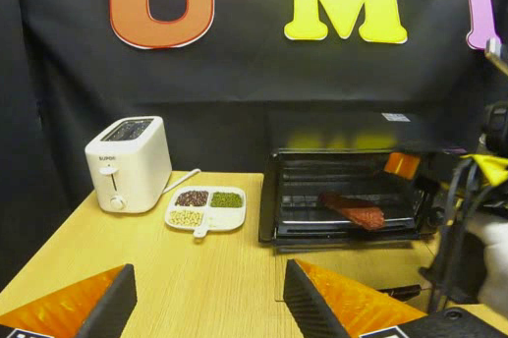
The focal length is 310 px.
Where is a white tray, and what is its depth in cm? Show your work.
Pixel: (218, 217)
Edges: (165, 211), (245, 211)
Size in pixels = 245 - 165 = 80 px
True size ≈ 14.7 cm
Distance = focal length × true size / size in pixels = 310 × 14.7 / 80 = 57.0 cm
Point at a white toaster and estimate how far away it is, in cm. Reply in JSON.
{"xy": [126, 151], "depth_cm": 50.9}
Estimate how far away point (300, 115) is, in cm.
57.2
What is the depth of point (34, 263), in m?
0.42
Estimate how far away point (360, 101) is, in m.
0.73
